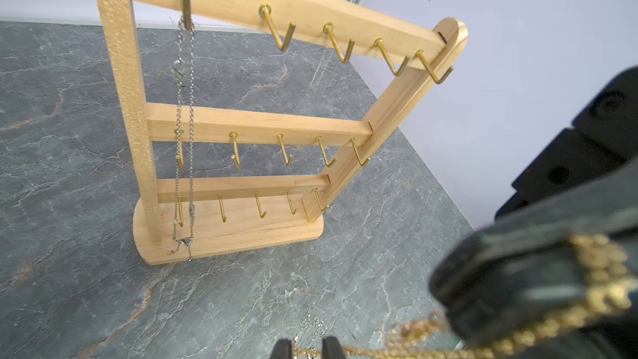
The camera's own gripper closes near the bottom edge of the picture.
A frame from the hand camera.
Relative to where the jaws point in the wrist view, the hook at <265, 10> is 11.4 cm up.
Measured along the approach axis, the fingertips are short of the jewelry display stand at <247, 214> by 25.4 cm.
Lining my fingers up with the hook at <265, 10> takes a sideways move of 2.0 cm to the left.
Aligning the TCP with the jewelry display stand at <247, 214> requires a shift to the left.
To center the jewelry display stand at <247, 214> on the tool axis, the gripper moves 7.7 cm to the left and 8.3 cm down.
